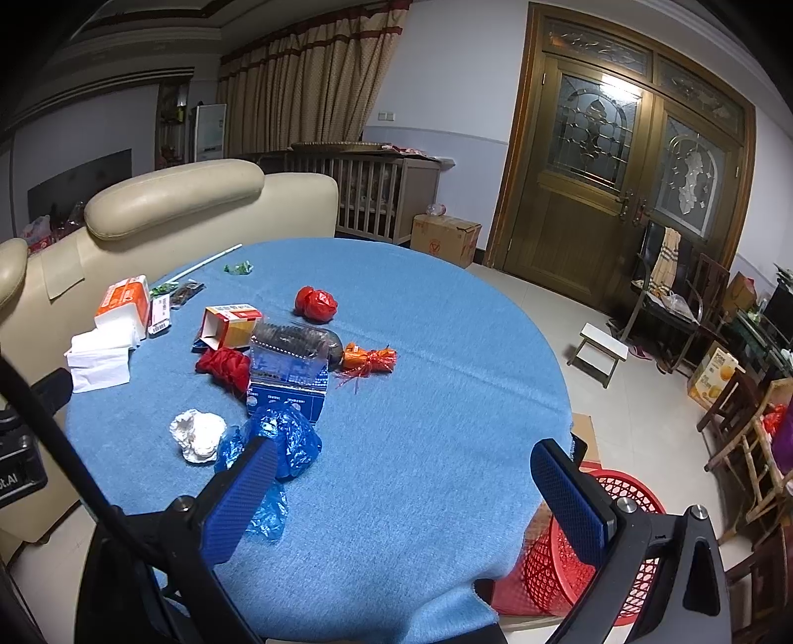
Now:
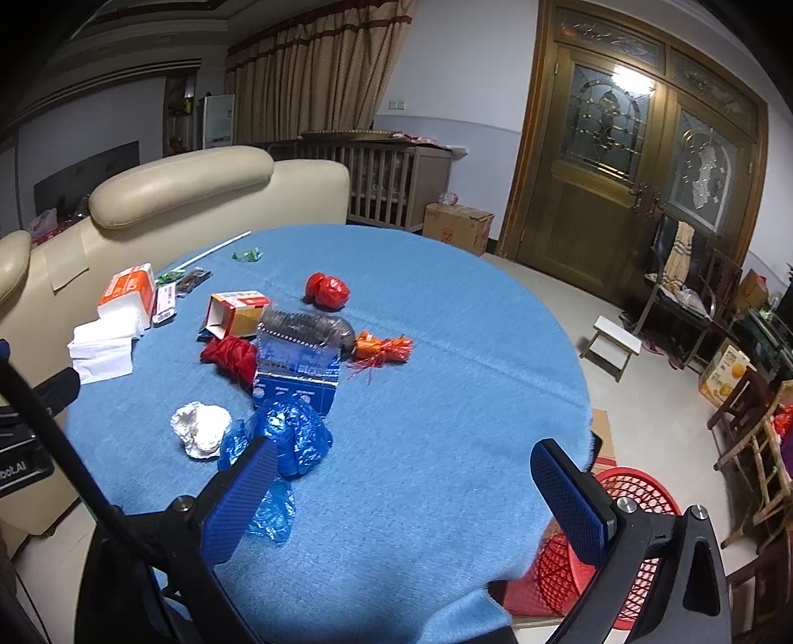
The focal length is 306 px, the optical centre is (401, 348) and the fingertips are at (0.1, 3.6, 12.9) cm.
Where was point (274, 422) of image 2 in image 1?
[267, 428]
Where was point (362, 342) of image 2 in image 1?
[349, 353]
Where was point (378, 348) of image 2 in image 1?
[364, 359]
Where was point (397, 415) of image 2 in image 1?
[382, 422]
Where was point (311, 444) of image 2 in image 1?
[302, 448]
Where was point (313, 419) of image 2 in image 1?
[303, 425]
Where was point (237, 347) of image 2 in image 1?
[231, 357]
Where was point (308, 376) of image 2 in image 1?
[298, 386]
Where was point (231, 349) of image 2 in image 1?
[225, 360]
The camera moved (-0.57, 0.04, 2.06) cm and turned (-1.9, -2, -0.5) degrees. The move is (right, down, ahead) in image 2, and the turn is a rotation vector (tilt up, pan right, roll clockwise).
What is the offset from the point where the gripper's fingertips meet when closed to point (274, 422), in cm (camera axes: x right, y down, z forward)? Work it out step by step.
Match in image 1: (267, 428)
Lens distortion: small
Corrected for the turn = (267, 428) rotated by (1.9, 2, 0.5) degrees = (280, 415)
Shift in y = 415 - 422 = -7 px, too small to triangulate
Depth ~ 21.5 cm
Right of the camera ~ -9.8 cm
Down from the camera ~ 5.7 cm
Offset = (right, down, depth) - fingertips = (-9.8, 5.7, 21.5) - (0.1, 3.6, 12.9) = (-9.9, 2.1, 8.6) cm
If I closed now, would that point be between the fingertips? no
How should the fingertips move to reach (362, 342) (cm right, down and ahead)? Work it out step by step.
Match in image 1: (349, 353)
Lens distortion: small
Corrected for the turn = (349, 353) rotated by (1.9, 2, 0.5) degrees = (360, 342)
Shift in x = 360 - 362 = -2 px, too small to triangulate
Depth ~ 35.7 cm
Right of the camera = (x - centre x) * depth / focal length = (362 - 401) * 35.7 / 306 = -4.6 cm
Down from the camera = (y - centre y) * depth / focal length = (342 - 348) * 35.7 / 306 = -0.7 cm
Offset = (right, down, depth) - fingertips = (-4.6, -0.7, 35.7) - (0.1, 3.6, 12.9) = (-4.7, -4.3, 22.8) cm
If I closed now, would that point be between the fingertips? no
